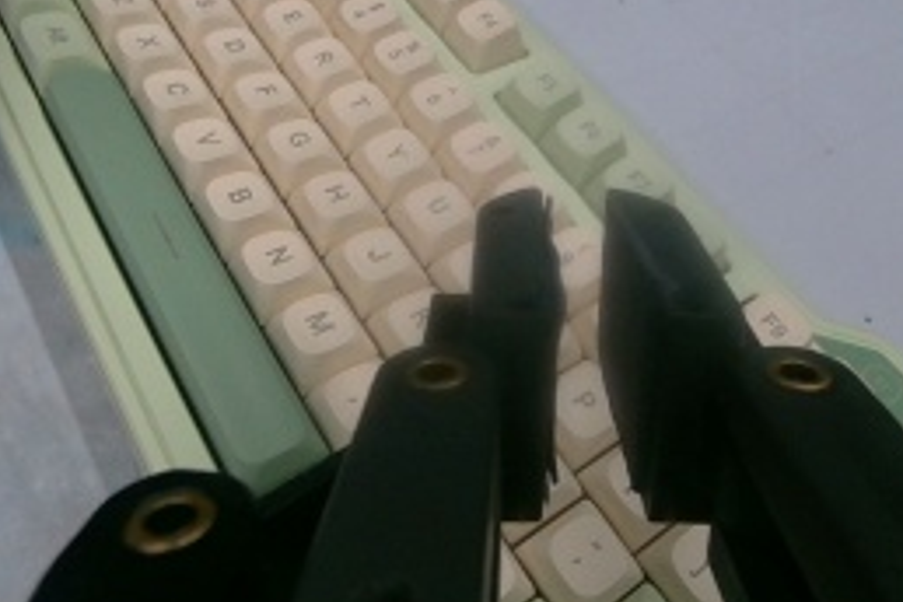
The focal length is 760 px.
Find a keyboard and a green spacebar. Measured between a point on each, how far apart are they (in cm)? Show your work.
Keyboard: at (271, 82), depth ≈ 19.4 cm
Green spacebar: at (229, 372), depth ≈ 14.7 cm
Difference in the image plane ≈ 6.6 cm
Depth difference = 19.4 - 14.7 = 4.7 cm
Distance = √(difference in the image plane² + depth difference²) = √(6.6² + 4.7²) = 8.1 cm
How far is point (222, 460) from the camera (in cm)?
14.4
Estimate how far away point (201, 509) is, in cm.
6.1
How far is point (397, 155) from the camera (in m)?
0.186
